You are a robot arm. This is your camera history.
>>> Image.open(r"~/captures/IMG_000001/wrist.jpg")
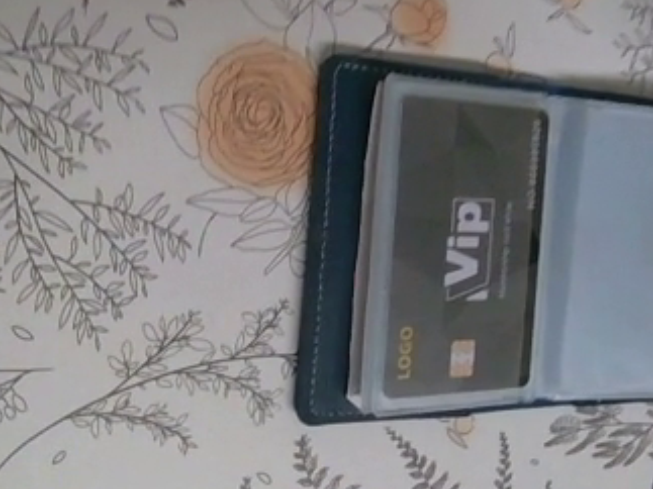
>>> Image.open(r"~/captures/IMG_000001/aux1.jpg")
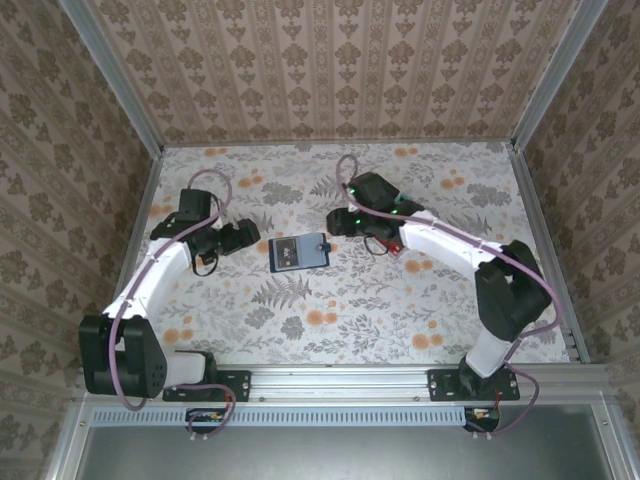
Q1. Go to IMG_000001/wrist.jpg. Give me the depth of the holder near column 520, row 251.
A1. 0.244 metres.

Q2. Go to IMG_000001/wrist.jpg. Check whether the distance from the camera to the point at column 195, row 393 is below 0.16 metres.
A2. No.

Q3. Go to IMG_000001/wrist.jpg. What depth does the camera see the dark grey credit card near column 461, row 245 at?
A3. 0.234 metres.

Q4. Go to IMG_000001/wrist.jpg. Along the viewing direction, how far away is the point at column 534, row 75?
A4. 0.252 metres.

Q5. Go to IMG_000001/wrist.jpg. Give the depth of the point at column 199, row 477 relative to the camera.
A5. 0.216 metres.

